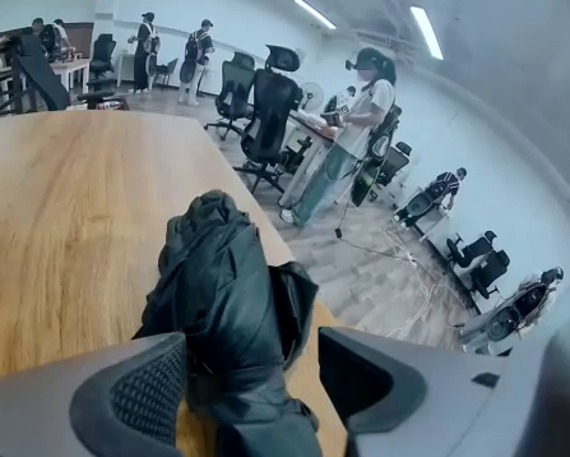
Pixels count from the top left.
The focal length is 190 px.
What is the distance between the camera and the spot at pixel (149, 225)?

Roughly 19.5 cm.

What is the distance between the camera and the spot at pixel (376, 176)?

Roughly 141.6 cm.

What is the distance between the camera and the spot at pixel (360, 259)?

Roughly 193.1 cm.

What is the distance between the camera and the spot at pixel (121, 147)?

Roughly 26.5 cm.

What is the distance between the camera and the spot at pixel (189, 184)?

Roughly 28.3 cm.

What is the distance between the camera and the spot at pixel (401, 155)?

Roughly 341.2 cm.

